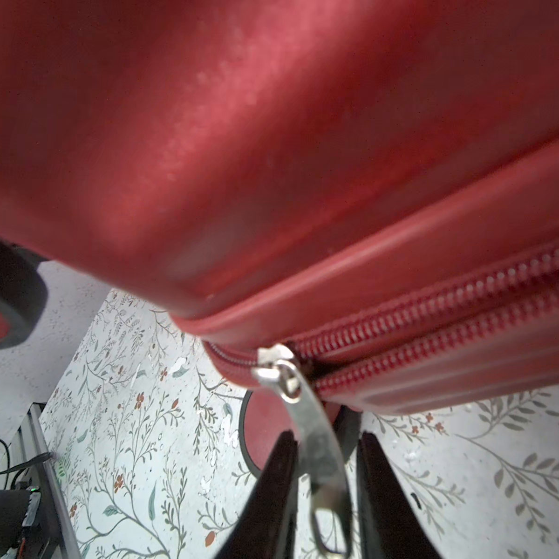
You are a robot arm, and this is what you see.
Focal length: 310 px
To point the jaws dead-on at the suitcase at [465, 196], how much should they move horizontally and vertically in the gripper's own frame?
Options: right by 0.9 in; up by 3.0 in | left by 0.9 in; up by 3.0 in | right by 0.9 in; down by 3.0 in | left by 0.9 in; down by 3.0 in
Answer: right by 0.9 in; up by 3.0 in
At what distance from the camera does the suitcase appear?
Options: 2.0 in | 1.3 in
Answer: 2.0 in
